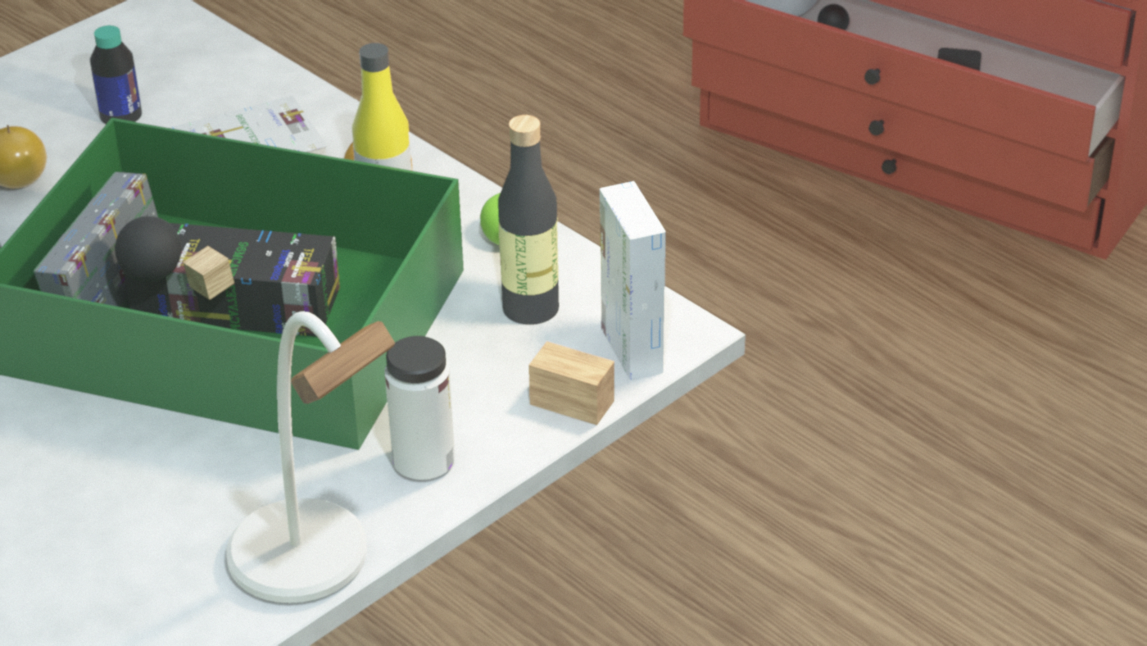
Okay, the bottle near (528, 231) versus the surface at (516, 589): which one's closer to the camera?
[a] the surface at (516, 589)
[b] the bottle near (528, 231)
b
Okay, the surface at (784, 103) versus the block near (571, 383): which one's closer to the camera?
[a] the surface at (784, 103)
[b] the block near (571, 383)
b
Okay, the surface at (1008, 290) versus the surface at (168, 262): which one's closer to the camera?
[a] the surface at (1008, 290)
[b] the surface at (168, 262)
b
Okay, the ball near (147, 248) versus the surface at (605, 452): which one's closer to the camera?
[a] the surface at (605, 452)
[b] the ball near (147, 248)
b
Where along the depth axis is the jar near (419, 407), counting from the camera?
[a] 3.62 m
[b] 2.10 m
b
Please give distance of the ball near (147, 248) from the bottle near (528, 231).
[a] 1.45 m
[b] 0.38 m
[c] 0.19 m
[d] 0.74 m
b
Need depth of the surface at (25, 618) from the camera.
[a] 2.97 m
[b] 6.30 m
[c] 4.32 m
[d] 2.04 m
d
